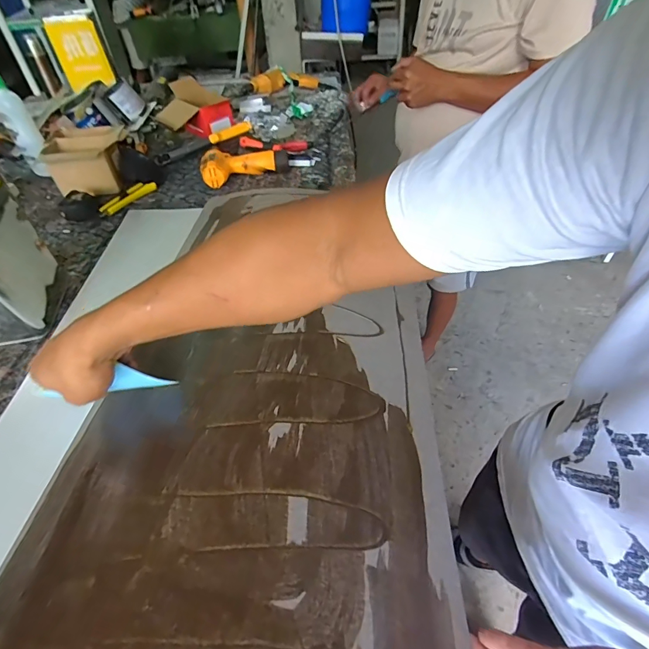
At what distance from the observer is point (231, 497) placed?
1.162ft

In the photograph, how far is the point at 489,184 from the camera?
8.25 inches

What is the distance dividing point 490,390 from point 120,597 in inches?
59.07

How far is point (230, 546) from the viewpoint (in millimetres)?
324

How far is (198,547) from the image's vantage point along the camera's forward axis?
1.064ft

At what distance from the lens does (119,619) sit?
0.958 ft

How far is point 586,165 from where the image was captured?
17.9 cm

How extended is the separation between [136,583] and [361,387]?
287mm

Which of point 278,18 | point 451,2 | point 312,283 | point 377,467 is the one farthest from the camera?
point 278,18

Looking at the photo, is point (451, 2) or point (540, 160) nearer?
point (540, 160)

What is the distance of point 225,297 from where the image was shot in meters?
0.309

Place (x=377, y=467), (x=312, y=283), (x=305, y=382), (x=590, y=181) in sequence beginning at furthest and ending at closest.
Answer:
(x=305, y=382), (x=377, y=467), (x=312, y=283), (x=590, y=181)

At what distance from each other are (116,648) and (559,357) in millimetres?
1830

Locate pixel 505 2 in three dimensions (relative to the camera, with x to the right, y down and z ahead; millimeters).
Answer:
(354, -632, 770)

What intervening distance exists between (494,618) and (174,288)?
131.8 cm

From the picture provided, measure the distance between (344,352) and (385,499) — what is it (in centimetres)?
18.9

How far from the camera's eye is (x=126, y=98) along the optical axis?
1072 millimetres

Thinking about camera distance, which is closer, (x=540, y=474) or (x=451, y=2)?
(x=540, y=474)

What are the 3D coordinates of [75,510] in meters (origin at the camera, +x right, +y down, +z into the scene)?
(-0.247, 0.185, 0.375)

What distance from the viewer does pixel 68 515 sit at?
0.372m

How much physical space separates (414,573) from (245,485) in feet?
0.564

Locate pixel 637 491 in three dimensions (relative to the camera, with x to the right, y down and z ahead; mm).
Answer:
(218, 117, 269)

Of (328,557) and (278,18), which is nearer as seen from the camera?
(328,557)
